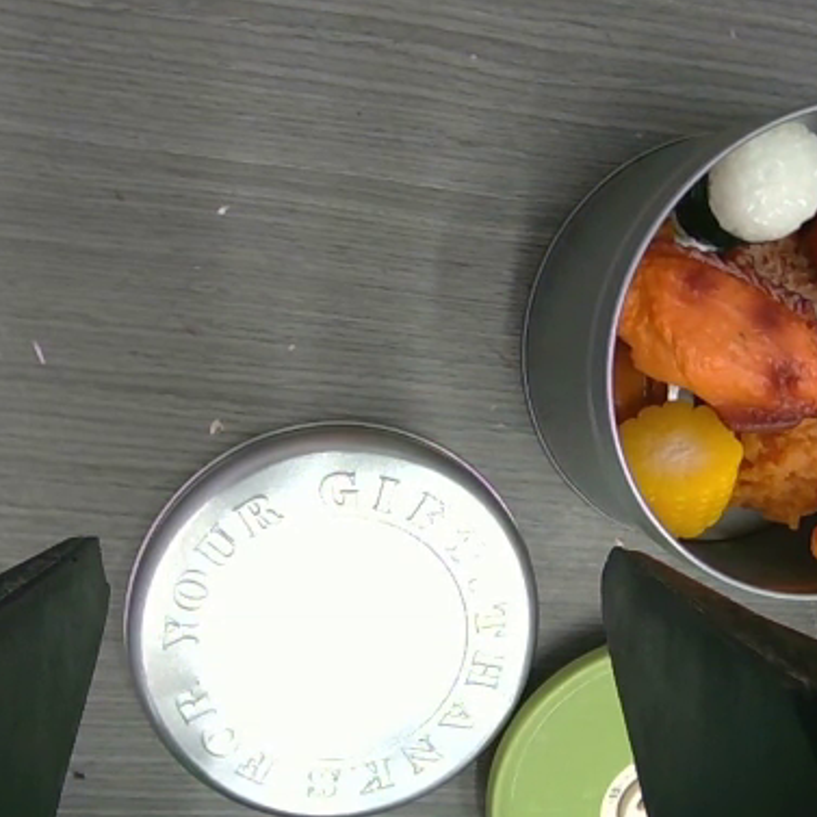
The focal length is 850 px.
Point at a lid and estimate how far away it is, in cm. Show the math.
Location: (332, 612)
Edge pixels: (126, 619), (534, 619)
Size in pixels = 534 − 126 = 408 px
Actual size ≈ 13.0 cm
Distance from the camera = focal length × actual size ÷ size in pixels = 850 × 13.0 ÷ 408 = 27.1 cm
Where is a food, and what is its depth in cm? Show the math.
Location: (683, 454)
Edge pixels: (651, 407), (721, 517)
Size in pixels = √((721 − 651)² + (517 − 407)²) = 130 px
Actual size ≈ 3.8 cm
Distance from the camera = focal length × actual size ÷ size in pixels = 850 × 3.8 ÷ 130 = 24.8 cm
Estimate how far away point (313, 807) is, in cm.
28.0
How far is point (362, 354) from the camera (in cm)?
26.8
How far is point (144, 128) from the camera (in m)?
0.246
